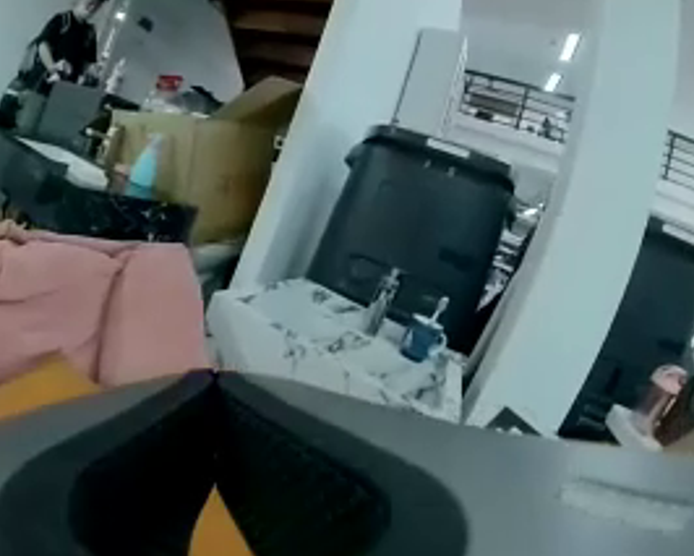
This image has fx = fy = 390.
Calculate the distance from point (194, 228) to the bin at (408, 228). Roughly 71.3 centimeters.
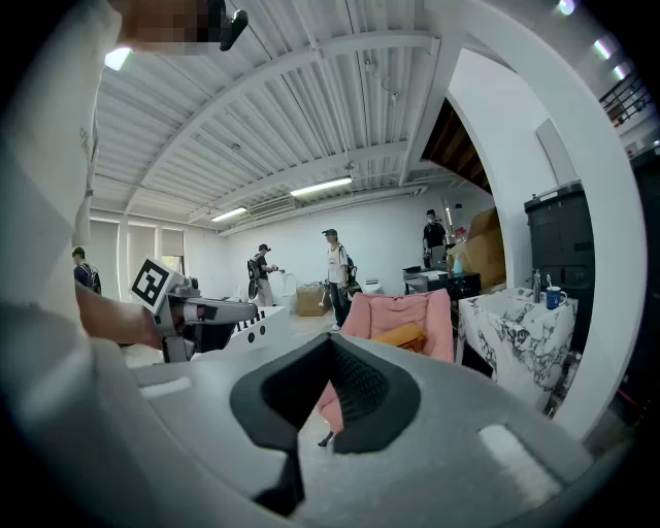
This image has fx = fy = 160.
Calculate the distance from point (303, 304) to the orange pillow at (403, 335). Roughly 288.1 centimeters.
